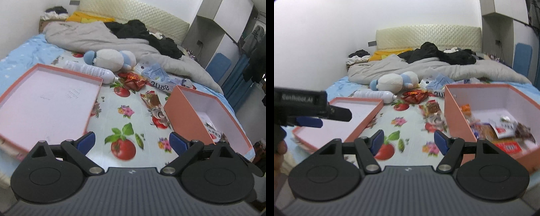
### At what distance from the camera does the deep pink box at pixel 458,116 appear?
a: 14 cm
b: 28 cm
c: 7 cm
b: 28 cm

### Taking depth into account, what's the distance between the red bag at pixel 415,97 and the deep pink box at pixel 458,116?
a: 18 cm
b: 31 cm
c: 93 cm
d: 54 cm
b: 31 cm

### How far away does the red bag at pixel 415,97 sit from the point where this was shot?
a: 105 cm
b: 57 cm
b: 57 cm

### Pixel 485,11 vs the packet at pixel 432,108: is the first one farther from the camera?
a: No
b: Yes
b: Yes

